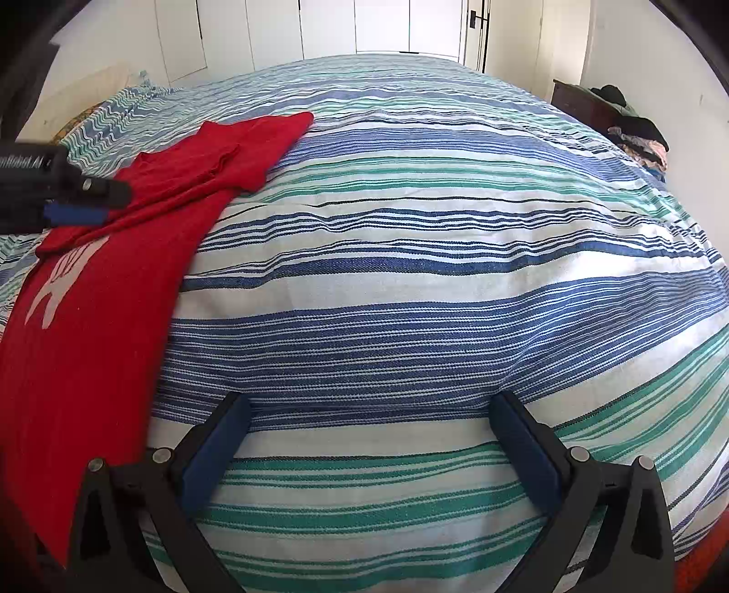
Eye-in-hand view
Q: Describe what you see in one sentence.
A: A red garment or cloth with a pale design lies over the left side of a bed covered in white, blue and green striped bedding, with gripper fingers in the foreground and a pile of dark items on a piece of furniture in the back right.
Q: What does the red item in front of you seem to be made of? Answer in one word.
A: Fabric
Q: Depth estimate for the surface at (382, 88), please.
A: 35 cm.
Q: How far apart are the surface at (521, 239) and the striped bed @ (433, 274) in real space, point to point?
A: 6 cm.
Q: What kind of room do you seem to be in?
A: A bedroom
